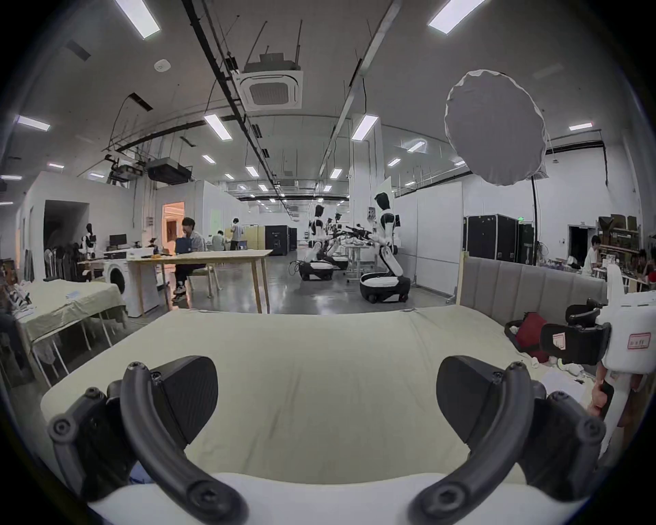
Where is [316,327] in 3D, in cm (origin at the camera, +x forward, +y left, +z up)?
(95.6, 6.3, -32.7)

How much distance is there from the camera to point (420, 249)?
3.20 m

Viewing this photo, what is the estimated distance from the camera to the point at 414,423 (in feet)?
1.15

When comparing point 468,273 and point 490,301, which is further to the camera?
point 468,273

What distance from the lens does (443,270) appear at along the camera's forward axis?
271.4cm

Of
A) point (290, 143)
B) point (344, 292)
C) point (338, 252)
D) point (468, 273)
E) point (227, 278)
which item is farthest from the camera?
point (290, 143)

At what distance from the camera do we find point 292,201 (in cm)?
798.5

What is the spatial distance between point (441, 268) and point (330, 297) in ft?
5.96

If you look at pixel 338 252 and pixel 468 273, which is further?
pixel 338 252

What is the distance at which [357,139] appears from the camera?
4167 millimetres

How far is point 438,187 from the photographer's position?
2676mm

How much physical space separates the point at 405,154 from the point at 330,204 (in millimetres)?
3960

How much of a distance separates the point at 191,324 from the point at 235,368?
20.04 inches

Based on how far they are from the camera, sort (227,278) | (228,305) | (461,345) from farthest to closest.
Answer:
1. (227,278)
2. (228,305)
3. (461,345)

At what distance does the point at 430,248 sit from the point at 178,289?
400.2 centimetres

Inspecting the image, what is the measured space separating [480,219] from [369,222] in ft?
10.63

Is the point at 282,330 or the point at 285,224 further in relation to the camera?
the point at 285,224

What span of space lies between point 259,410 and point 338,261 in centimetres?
451.7

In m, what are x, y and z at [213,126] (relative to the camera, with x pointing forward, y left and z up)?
(3.017, 2.472, 2.928)

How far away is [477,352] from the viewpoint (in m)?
0.60

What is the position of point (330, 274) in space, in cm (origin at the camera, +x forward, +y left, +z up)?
(399.2, -4.3, -24.2)

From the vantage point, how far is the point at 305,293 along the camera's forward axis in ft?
10.30

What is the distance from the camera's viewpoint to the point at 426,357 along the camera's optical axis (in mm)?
644
